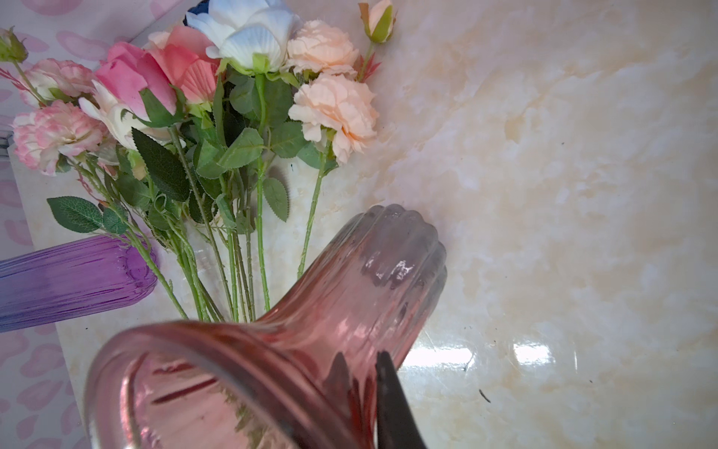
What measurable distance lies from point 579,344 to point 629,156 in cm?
14.9

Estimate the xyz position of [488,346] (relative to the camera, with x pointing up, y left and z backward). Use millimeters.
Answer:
(-109, -127, -241)

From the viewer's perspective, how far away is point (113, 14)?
338mm

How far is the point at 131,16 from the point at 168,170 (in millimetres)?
275

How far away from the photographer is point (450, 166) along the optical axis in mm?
234

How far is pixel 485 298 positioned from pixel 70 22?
1.977ft

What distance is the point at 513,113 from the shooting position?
0.213m

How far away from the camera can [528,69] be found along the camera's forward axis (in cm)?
20.6

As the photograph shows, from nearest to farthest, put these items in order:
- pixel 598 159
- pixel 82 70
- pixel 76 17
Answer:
pixel 598 159, pixel 82 70, pixel 76 17

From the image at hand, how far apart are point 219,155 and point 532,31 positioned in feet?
0.929

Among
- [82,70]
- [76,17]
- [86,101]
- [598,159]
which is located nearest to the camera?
[598,159]

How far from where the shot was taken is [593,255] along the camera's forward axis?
206mm

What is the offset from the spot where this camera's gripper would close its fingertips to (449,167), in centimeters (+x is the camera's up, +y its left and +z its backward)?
(10.1, -8.8, -14.0)

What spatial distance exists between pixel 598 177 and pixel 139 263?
1.751 ft

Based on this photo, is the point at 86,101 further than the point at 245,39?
Yes

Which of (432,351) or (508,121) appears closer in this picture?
(508,121)

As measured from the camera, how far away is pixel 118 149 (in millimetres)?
286

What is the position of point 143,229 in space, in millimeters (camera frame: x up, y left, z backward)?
(-5, 330, -387)

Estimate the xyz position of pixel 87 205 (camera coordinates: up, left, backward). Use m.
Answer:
(0.023, 0.317, -0.294)

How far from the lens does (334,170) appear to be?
0.895 feet

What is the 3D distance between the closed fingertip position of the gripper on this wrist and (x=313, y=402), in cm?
3.4

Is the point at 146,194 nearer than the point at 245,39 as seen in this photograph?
No

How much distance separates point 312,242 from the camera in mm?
292

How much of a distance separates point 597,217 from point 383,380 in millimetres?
229

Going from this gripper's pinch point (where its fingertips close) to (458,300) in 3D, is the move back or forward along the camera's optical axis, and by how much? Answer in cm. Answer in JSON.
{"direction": "forward", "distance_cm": 15.1}

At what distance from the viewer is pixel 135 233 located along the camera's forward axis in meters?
0.312

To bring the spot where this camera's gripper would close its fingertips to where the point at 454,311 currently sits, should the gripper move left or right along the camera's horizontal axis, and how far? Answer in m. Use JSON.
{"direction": "right", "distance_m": 0.098}
